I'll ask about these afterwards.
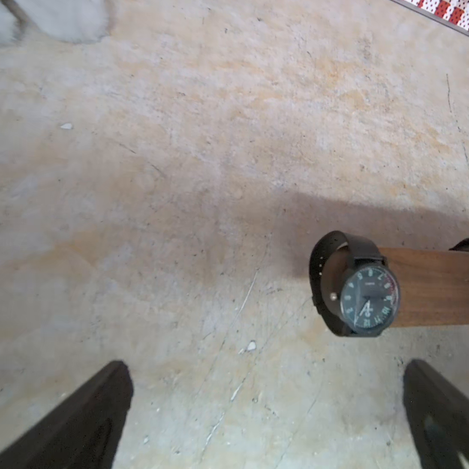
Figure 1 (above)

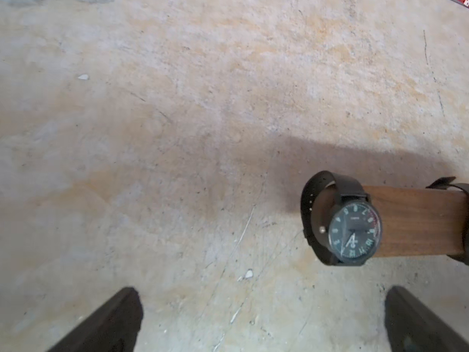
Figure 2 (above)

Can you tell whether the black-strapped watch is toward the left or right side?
Right.
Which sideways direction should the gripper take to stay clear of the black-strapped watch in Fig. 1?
Left.
